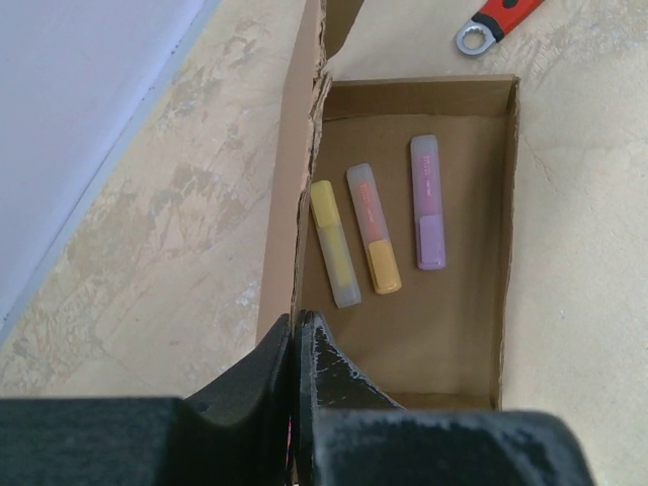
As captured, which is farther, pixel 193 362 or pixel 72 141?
pixel 72 141

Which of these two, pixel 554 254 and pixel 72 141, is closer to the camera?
pixel 554 254

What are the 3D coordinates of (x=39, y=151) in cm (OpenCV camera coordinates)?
(-30.2, -9.7, 46.0)

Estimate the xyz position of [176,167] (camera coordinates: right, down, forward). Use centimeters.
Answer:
(-16.0, -8.2, 47.3)

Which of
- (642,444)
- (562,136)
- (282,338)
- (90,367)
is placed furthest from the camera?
(90,367)

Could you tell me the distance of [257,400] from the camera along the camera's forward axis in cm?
7.9

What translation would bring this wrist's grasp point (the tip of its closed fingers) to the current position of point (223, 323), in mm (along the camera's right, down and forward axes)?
(-92, 54, 283)

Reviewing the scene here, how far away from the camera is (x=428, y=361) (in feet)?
1.208

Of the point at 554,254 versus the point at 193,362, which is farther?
the point at 193,362

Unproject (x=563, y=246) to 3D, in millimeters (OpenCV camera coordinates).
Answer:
(195, 3, 351)

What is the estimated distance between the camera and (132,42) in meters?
0.474

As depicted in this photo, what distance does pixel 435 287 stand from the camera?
375 mm

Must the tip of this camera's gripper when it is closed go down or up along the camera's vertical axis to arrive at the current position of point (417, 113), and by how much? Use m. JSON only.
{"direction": "up", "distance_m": 0.142}

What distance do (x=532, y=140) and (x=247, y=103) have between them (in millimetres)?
279

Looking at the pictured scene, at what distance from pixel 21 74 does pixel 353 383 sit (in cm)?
47.0

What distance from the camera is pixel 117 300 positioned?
0.471 meters

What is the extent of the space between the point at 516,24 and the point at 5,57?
458mm

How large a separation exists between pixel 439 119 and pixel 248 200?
19.9 centimetres

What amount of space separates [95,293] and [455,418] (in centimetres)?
52.2

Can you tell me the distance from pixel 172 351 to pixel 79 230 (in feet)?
0.617

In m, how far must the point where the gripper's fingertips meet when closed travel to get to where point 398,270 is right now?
0.248

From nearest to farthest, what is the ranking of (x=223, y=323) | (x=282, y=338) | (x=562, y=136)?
(x=282, y=338) < (x=562, y=136) < (x=223, y=323)

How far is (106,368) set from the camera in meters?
0.463

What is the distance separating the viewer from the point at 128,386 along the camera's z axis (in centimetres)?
45.2

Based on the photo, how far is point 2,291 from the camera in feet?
1.680

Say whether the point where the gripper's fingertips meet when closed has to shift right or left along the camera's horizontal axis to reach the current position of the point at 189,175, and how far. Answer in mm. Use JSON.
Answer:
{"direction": "left", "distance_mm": 136}

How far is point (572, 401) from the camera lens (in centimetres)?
33.4
